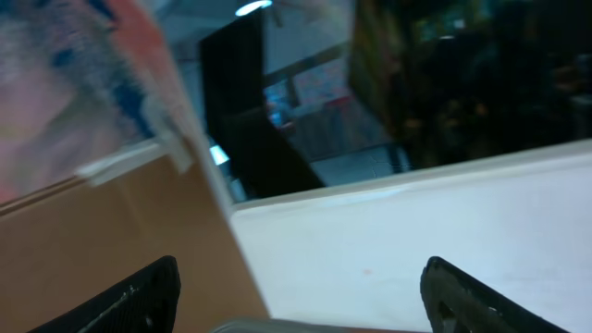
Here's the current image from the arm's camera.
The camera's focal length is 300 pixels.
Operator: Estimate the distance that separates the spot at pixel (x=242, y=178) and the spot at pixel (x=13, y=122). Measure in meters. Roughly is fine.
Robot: 0.47 m
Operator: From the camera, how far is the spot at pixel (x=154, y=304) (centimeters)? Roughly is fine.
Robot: 8 cm
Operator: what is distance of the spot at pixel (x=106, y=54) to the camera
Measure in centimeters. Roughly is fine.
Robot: 62 cm
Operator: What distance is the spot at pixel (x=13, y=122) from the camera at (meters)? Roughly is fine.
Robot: 0.48 m
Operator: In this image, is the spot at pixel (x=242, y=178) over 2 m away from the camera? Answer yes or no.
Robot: no
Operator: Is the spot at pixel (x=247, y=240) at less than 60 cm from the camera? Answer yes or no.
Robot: no
